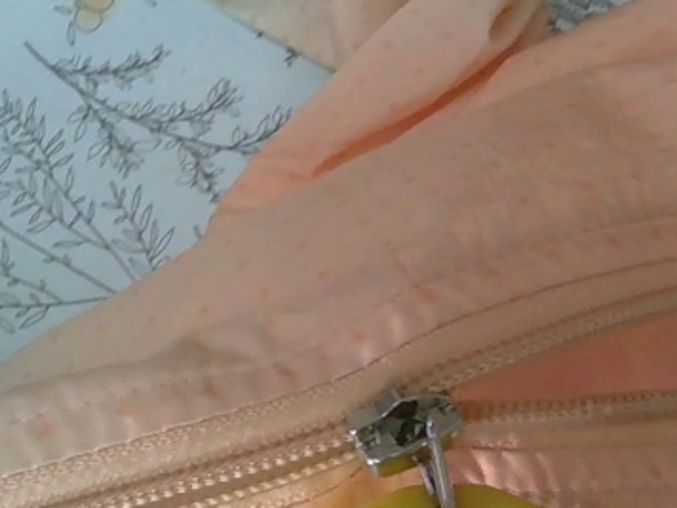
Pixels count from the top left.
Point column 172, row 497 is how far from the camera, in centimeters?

About 10.2 cm.

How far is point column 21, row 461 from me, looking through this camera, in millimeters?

About 102 mm.

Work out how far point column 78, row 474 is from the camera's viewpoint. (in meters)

About 0.100 m.

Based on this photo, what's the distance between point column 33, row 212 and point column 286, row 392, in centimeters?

About 15.1 cm.

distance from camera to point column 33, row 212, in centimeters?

About 22.2 cm.

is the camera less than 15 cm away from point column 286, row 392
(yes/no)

Yes.

